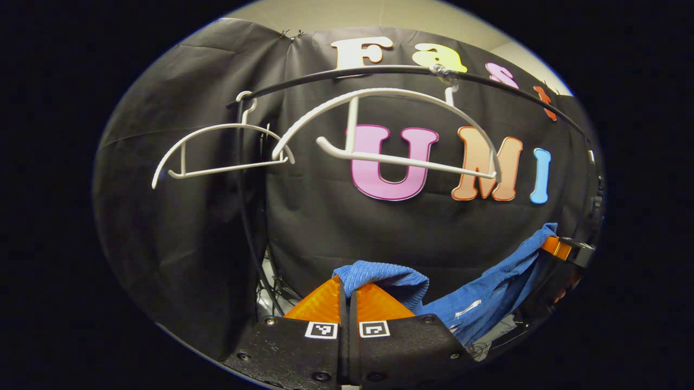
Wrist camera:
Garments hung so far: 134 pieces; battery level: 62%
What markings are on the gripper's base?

It has two square black-and-white printed markers.

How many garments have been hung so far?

134 pieces

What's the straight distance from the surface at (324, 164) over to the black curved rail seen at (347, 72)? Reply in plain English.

Best guess: 16.4 inches.

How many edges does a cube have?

12 edges

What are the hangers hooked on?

A black rail

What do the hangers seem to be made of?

They seem to be made of white plastic.

